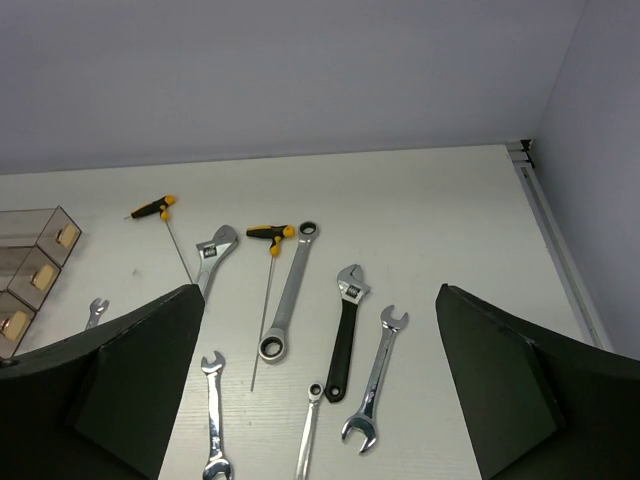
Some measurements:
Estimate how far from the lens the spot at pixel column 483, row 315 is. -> 10.6 centimeters
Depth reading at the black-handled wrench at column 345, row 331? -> 50.5 centimeters
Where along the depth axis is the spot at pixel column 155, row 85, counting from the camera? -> 66.3 centimeters
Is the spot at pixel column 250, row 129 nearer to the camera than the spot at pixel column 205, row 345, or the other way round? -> The spot at pixel column 205, row 345
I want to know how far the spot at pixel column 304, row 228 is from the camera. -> 62.1 centimeters
